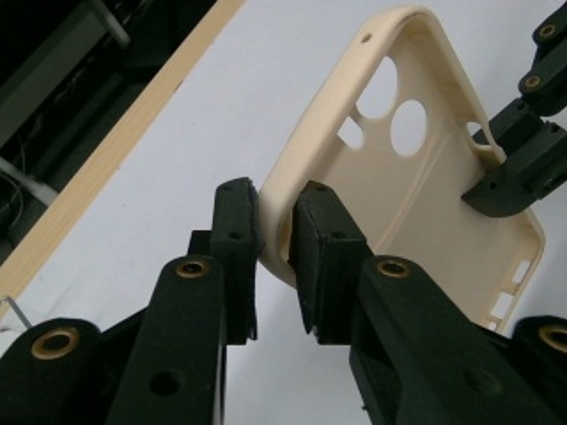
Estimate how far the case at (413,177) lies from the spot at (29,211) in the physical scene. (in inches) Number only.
67.9
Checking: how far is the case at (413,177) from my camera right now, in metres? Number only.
0.149
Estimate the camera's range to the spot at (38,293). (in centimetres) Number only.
36.0
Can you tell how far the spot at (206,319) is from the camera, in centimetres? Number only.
6.0
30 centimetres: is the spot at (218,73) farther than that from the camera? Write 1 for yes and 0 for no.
1
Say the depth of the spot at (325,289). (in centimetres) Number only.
8.3
